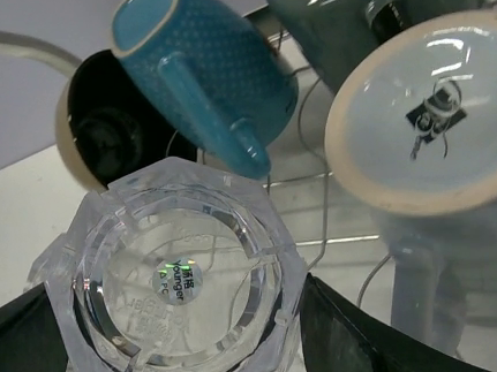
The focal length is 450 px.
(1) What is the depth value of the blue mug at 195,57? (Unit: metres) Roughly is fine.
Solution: 0.23
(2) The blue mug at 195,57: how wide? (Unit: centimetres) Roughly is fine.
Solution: 7
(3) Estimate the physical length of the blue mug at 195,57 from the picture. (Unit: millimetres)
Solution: 116
